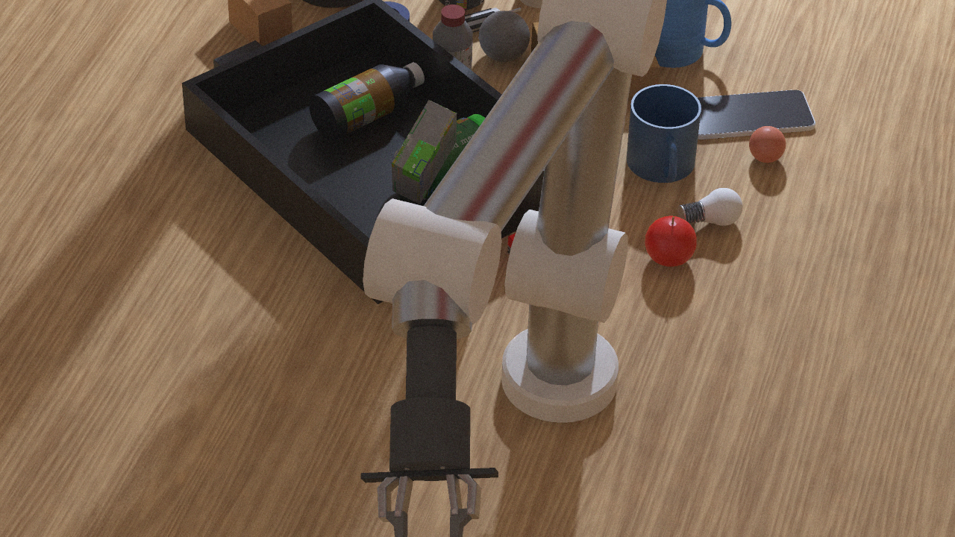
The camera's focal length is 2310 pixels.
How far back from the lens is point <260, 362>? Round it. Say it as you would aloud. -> Nine feet.
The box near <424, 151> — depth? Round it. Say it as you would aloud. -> Nine feet.
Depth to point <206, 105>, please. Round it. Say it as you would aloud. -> Nine feet.
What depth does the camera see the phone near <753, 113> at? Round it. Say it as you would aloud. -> Ten feet.
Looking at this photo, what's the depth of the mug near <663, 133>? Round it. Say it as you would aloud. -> Nine feet.
